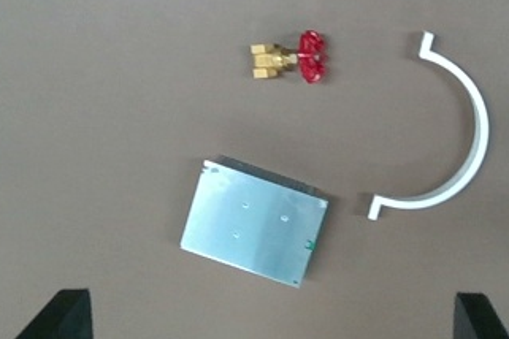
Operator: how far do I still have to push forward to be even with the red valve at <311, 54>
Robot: 17.2 in
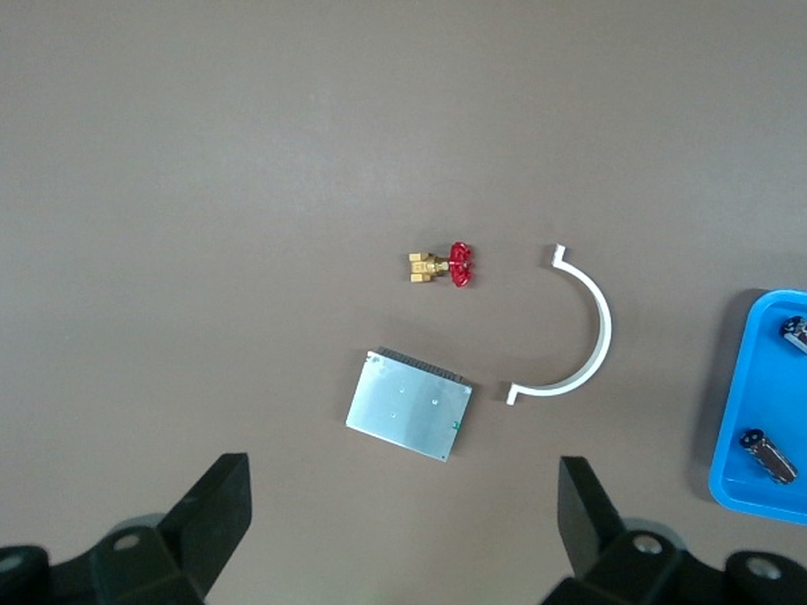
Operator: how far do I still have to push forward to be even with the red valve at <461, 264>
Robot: 17.2 in
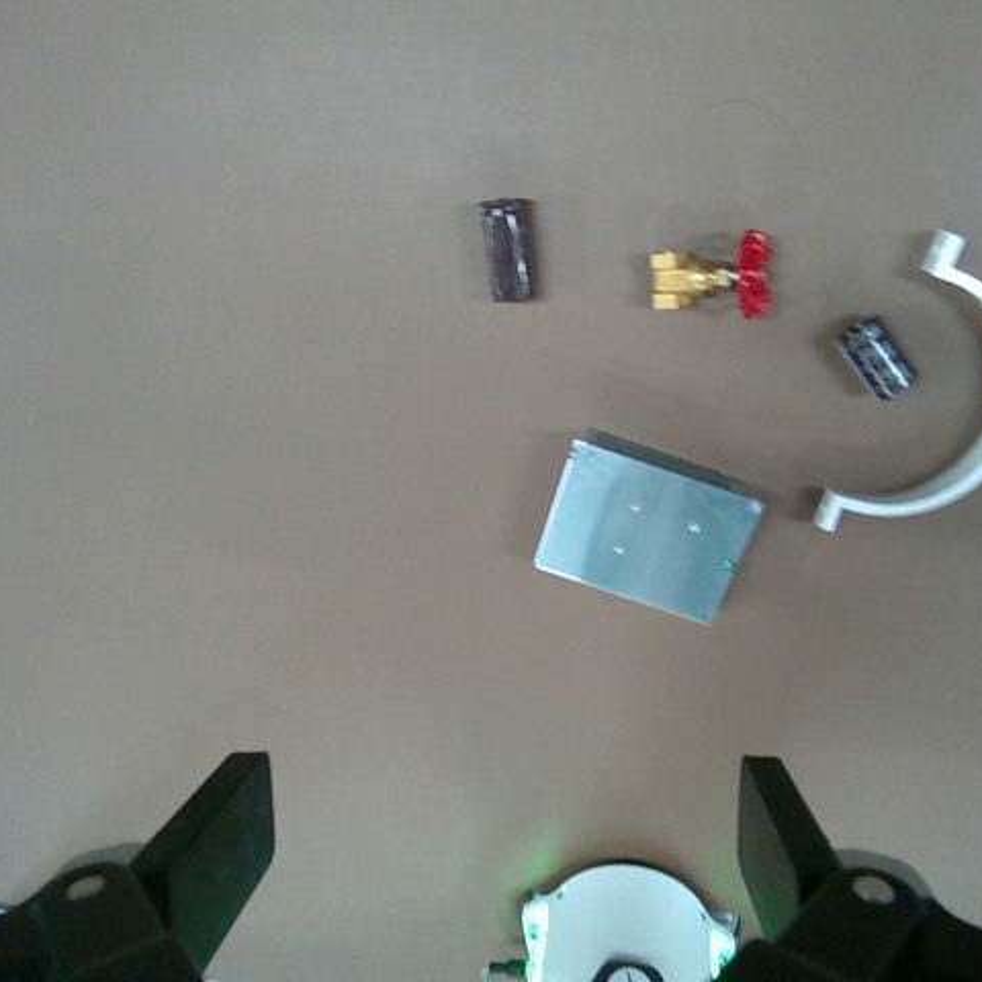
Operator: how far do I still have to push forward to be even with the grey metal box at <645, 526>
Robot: 14.6 in
